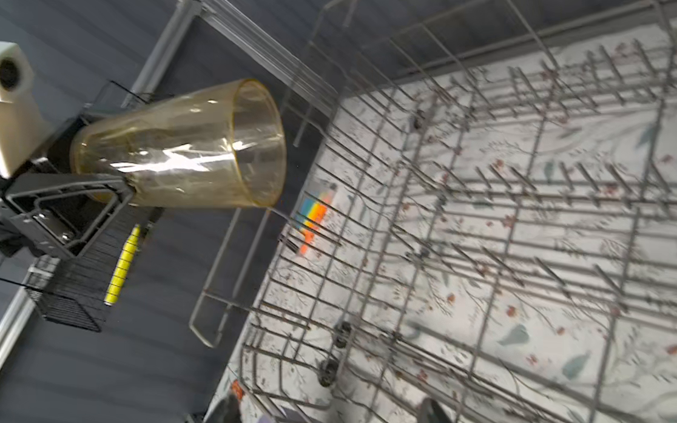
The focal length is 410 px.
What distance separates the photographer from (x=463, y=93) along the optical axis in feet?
2.10

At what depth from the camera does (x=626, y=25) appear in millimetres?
471

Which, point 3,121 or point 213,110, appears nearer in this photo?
point 213,110

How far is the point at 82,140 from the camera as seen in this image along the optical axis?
1.009 ft

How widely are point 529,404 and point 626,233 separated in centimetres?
17.3

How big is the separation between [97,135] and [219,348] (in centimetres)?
69.3

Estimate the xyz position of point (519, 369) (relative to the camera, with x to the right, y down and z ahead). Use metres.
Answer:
(0.177, 0.144, 0.417)

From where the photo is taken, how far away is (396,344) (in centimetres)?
53.6

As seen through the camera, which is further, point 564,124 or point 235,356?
point 235,356

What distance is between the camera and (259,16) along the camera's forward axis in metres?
0.82

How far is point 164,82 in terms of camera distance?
794 mm

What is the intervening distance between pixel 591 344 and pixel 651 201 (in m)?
0.13

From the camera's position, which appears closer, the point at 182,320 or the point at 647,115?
the point at 647,115

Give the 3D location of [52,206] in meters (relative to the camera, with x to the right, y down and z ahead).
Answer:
(-0.206, -0.004, 0.287)

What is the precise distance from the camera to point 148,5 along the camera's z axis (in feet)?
2.51

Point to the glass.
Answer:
(195,147)

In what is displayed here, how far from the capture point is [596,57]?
19.10 inches

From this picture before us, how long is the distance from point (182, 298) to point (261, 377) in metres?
0.24
